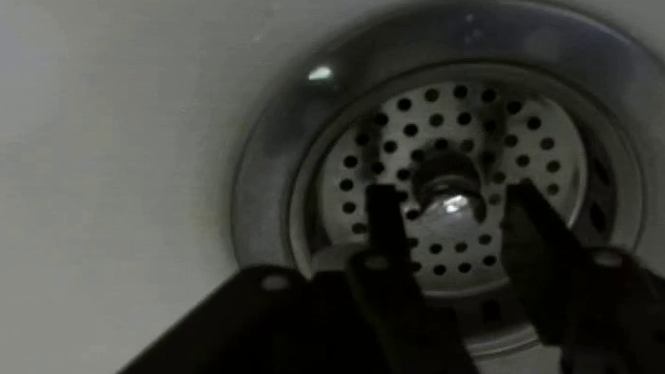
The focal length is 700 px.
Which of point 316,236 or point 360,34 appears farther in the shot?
point 316,236

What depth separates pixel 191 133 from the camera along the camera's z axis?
154 mm

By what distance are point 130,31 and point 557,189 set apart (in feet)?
0.357

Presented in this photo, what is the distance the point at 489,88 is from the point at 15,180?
0.109 metres

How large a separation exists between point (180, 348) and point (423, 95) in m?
0.080

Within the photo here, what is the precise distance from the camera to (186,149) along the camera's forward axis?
0.156 metres

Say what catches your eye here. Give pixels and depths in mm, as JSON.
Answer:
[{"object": "strainer knob", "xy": [448, 186], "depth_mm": 169}]

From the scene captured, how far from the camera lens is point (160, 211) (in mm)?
165

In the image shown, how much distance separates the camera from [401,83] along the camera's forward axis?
5.86 inches

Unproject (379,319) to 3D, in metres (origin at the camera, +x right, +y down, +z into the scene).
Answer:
(0.007, 0.019, 0.103)

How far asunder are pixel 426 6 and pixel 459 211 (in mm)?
56

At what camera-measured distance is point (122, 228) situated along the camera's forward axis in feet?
0.546

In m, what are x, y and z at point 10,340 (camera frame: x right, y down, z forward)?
(-0.083, 0.039, 0.182)

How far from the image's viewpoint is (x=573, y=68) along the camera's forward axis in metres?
0.147

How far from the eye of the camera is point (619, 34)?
14.4cm

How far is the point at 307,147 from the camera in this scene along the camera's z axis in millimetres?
157

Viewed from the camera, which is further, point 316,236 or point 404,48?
point 316,236
